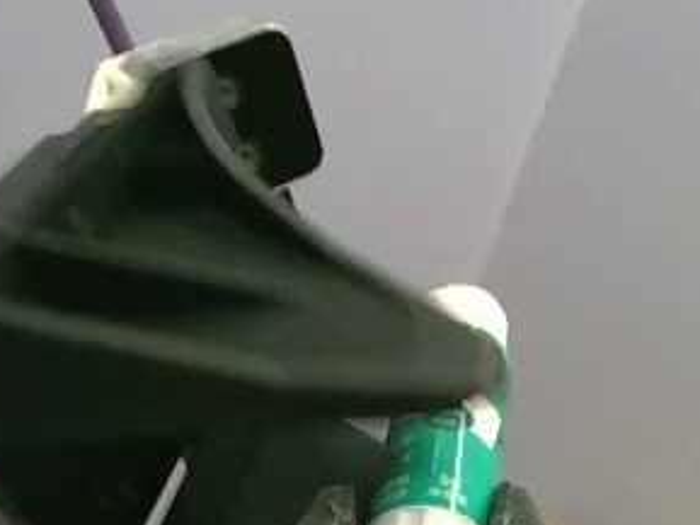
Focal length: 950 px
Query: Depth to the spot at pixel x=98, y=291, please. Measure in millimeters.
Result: 154 millimetres or so.
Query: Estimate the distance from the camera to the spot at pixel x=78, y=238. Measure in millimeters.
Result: 170 millimetres, roughly.
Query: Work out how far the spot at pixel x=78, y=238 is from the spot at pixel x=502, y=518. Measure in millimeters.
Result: My estimate is 89 millimetres.
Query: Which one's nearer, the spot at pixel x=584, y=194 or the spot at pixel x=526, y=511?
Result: The closer one is the spot at pixel x=526, y=511.
